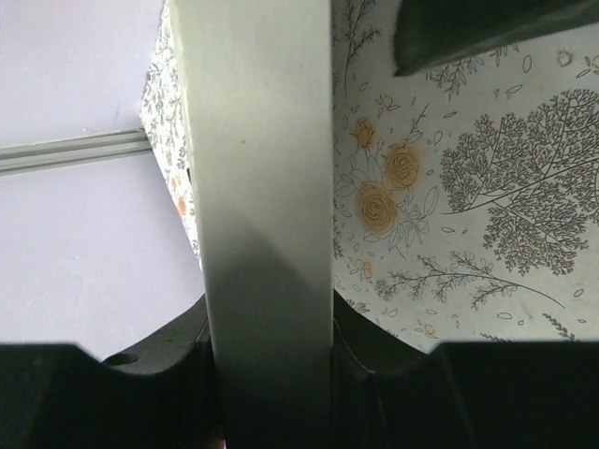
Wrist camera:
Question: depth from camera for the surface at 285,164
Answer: Its depth is about 7.3 centimeters.

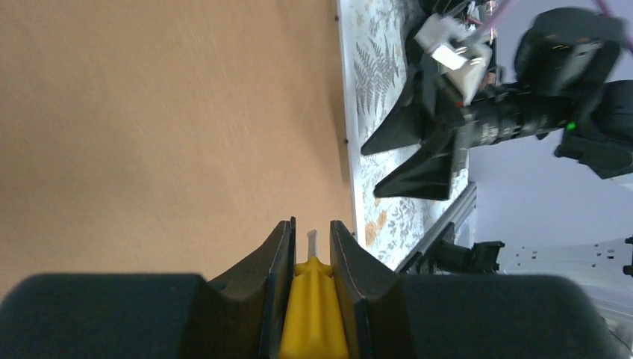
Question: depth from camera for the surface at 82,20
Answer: Its depth is about 17.0 centimeters.

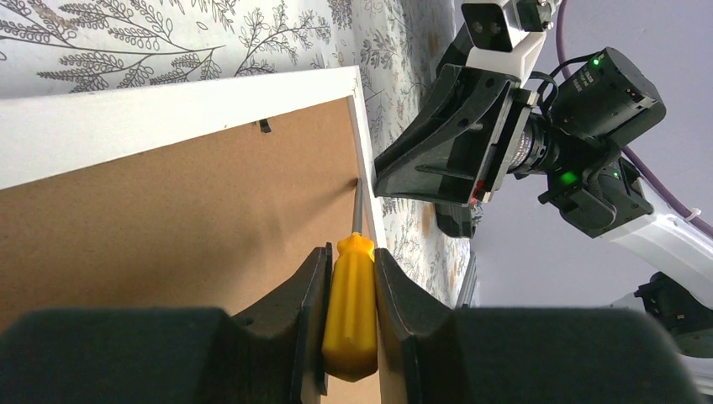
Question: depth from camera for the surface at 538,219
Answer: Its depth is about 86.6 centimeters.

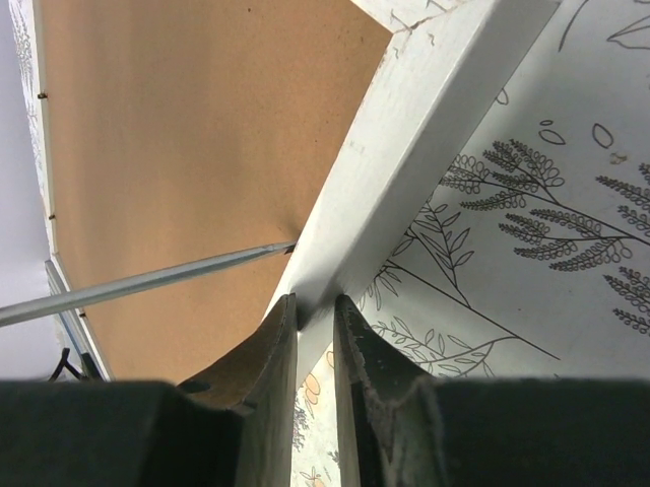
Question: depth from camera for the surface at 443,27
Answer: Its depth is about 8.9 centimeters.

